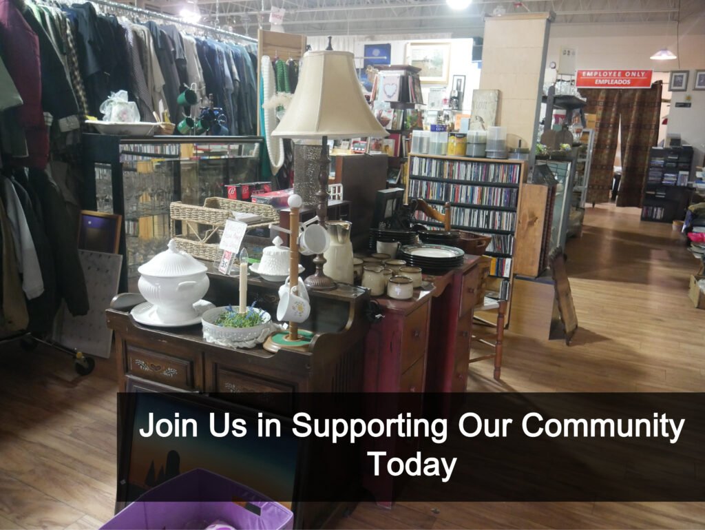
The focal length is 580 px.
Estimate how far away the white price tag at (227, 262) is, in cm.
219.7
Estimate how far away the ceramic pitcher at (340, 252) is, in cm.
220.5
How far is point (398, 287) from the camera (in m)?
2.186
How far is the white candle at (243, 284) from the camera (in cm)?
199.4
